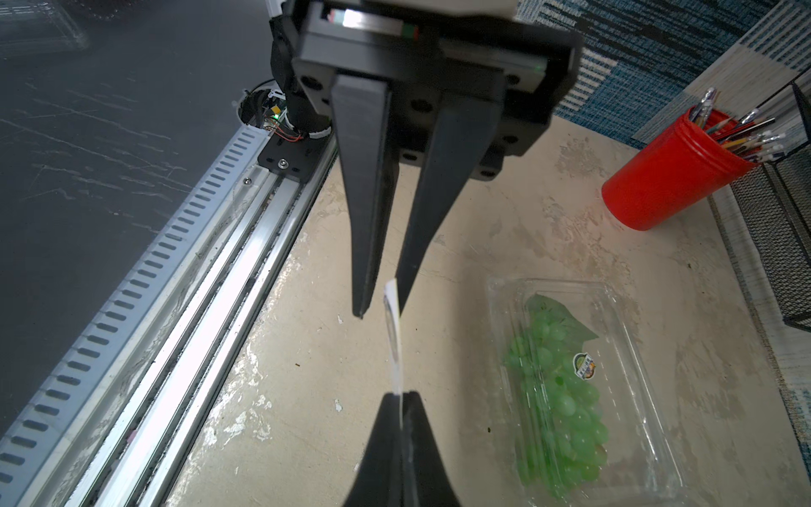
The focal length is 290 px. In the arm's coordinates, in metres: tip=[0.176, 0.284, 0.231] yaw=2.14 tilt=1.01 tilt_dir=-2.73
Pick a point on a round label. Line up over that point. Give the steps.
Round label: at (583, 365)
Where the gripper would land: (347, 422)
Error right in the image ≈ 0.205 m
Error up in the image ≈ 0.044 m
Image right, in the arm's axes = (cos(yaw), sin(yaw)) = (cos(2.14), sin(2.14)) = (-0.539, 0.842)
Image up, in the arm's axes = (-sin(yaw), cos(yaw)) = (-0.842, -0.539)
Move = error right · image right + error up · image up = 0.205 · (-0.539, 0.842) + 0.044 · (-0.842, -0.539) = (-0.148, 0.149) m
Goal = tip + move = (0.176, 0.284) + (-0.148, 0.149) = (0.028, 0.433) m
Length of the move = √((-0.148)² + 0.149²) = 0.210 m
Already lined up (within 0.02 m)? 0.210 ≥ 0.02, so no
